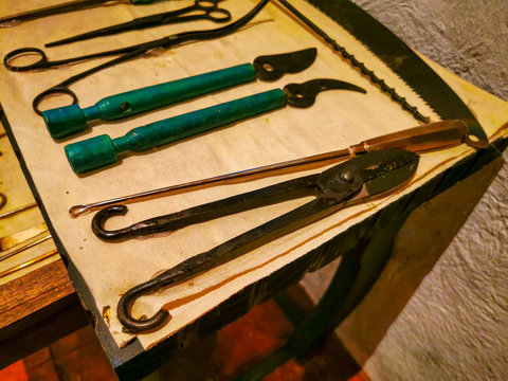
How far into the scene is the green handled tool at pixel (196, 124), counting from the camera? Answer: 59.2 cm.
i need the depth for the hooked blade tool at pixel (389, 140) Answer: 59.2 cm.
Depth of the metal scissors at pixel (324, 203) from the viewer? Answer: 53.5 cm.
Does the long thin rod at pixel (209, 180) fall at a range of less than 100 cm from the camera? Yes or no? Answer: Yes.
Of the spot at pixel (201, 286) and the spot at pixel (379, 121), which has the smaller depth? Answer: The spot at pixel (201, 286).
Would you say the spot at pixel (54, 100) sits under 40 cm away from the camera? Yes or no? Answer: No.
